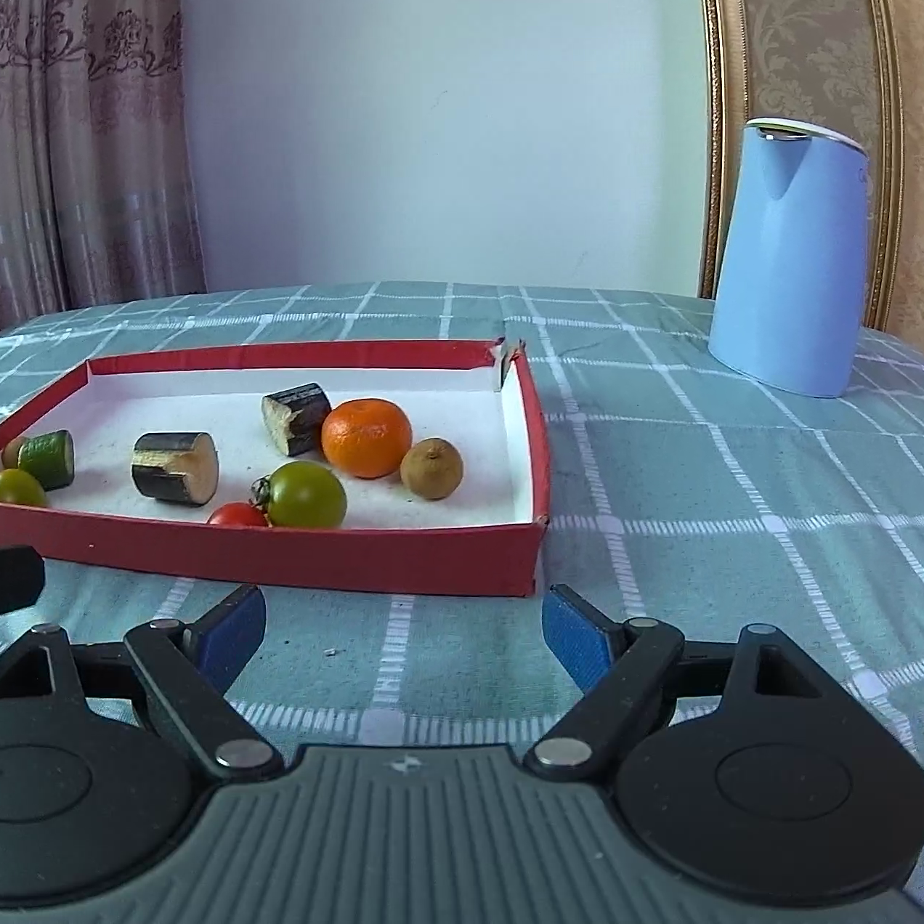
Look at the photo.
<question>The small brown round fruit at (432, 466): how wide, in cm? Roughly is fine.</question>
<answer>3</answer>
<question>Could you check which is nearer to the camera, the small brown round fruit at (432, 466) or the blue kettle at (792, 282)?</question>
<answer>small brown round fruit</answer>
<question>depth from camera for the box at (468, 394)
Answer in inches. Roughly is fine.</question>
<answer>14</answer>
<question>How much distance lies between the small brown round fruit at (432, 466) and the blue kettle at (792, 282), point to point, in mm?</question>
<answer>353</answer>
